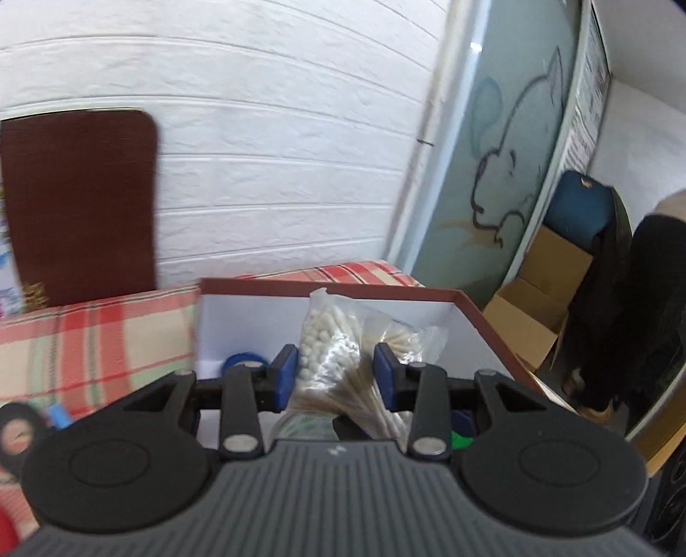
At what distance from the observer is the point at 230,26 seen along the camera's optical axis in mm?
294

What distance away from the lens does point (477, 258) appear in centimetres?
104.6

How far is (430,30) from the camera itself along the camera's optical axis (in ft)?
1.53

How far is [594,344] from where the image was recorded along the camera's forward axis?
1069mm

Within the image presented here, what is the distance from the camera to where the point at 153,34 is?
0.799 feet

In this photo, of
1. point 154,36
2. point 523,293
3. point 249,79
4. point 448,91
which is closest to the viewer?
point 154,36

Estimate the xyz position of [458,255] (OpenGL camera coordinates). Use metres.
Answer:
(0.387, 0.066, -0.936)

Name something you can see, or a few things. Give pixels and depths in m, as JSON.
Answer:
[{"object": "table", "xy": [99, 338], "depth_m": 0.279}]

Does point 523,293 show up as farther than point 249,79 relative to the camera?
Yes

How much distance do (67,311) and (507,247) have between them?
1414 millimetres

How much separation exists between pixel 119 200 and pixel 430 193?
1.912 feet

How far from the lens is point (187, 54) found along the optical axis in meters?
0.28

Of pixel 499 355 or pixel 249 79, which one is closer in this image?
pixel 499 355

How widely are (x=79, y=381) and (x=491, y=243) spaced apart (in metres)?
1.20

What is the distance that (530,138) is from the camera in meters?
0.89

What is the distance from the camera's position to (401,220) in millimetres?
675

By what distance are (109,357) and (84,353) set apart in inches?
1.30

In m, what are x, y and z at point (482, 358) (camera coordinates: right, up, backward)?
(0.159, -0.088, -0.307)
